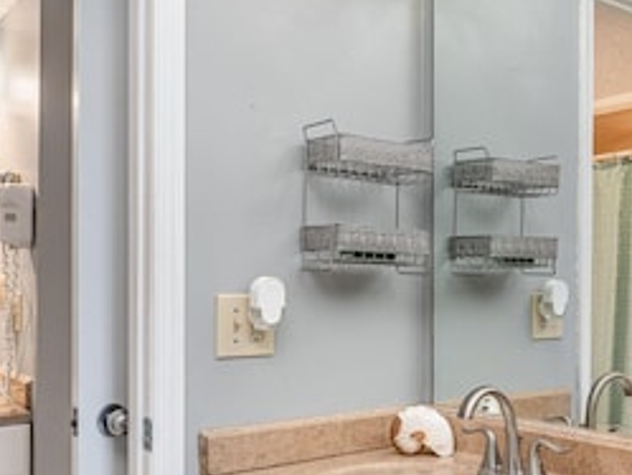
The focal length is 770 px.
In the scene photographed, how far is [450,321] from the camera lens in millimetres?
1700

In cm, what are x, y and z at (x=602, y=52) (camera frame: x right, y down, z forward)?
(55, -35, 146)

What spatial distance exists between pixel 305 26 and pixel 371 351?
27.3 inches

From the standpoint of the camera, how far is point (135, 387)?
142 centimetres

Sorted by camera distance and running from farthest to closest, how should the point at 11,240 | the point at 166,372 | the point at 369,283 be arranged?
the point at 11,240 → the point at 369,283 → the point at 166,372

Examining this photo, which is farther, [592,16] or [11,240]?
[11,240]

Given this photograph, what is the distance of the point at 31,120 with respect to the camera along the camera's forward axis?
2608mm

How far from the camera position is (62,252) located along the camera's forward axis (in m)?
2.57

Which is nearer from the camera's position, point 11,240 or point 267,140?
point 267,140

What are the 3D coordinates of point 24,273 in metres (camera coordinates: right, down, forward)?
(-0.98, 0.13, 2.69)

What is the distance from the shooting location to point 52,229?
2.56 meters

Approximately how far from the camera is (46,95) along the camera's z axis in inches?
100

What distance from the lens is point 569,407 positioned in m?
1.44

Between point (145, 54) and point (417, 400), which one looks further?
point (417, 400)

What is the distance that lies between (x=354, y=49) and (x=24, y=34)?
1.56 metres

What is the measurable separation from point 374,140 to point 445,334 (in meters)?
0.46

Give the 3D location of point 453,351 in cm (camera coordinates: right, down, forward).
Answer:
(31, 26, 168)

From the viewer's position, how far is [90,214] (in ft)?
5.06

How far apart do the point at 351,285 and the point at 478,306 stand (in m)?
0.29

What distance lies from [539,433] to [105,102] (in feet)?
3.52

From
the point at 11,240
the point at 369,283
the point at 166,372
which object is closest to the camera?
the point at 166,372

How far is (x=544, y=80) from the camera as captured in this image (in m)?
1.59

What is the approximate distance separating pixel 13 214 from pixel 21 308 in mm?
371
